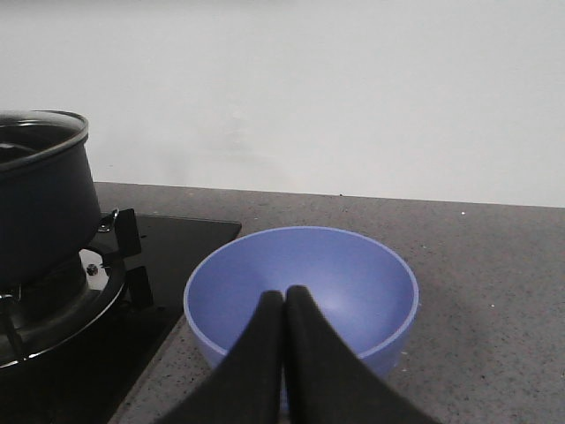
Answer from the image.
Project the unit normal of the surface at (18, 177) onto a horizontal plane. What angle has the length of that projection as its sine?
80 deg
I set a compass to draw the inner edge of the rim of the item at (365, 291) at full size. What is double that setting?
5.4 inches
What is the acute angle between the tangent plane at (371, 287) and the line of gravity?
19 deg
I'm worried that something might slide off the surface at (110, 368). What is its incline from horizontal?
0 deg
